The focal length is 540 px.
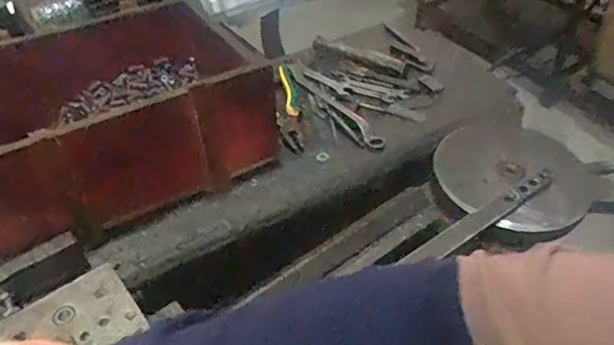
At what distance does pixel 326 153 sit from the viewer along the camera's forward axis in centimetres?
77.1

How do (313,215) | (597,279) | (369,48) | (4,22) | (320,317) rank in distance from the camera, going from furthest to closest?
1. (4,22)
2. (369,48)
3. (313,215)
4. (320,317)
5. (597,279)

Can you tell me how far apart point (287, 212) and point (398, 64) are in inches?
13.76

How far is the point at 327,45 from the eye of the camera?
0.970 m

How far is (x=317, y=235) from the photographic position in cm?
71.5

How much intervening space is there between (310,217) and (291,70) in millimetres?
298

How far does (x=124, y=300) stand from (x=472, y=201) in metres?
0.412

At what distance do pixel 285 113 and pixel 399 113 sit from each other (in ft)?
0.583

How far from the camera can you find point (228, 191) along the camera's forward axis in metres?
0.715

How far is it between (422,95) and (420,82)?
25mm

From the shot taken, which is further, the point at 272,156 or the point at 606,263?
the point at 272,156

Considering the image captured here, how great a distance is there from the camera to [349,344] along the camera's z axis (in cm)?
59.6

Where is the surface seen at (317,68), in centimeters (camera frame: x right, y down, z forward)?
(1.8, -18.2, 94.7)

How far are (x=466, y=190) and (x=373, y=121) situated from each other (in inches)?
7.94

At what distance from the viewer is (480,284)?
0.325 m

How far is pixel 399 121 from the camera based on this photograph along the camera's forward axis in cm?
82.8

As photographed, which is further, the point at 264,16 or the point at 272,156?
the point at 264,16

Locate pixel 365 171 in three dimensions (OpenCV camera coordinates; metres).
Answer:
(0.083, -0.002, 0.767)

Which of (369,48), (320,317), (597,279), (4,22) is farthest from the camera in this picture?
(4,22)

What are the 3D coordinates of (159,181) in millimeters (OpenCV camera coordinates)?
(-189, 11, 694)

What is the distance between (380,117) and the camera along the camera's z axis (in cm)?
81.9

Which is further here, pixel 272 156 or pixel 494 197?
pixel 272 156

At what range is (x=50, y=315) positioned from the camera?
48.9cm
